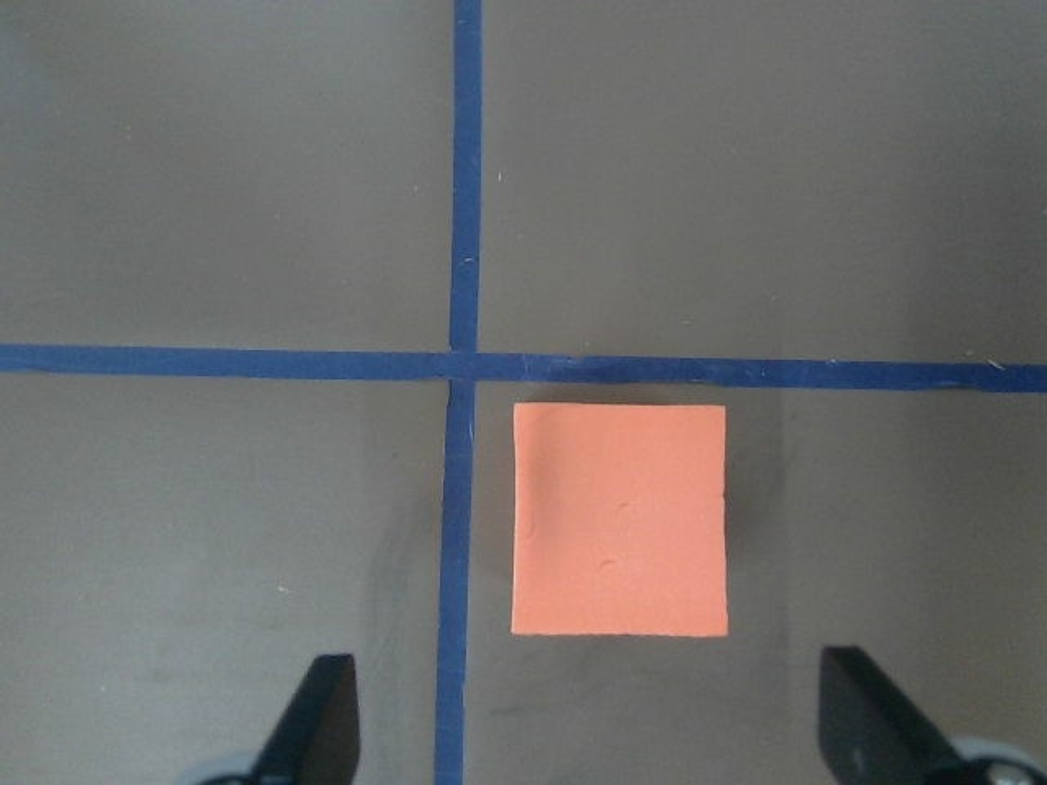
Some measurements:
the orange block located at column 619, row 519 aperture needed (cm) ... 5.7
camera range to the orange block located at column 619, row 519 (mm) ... 205
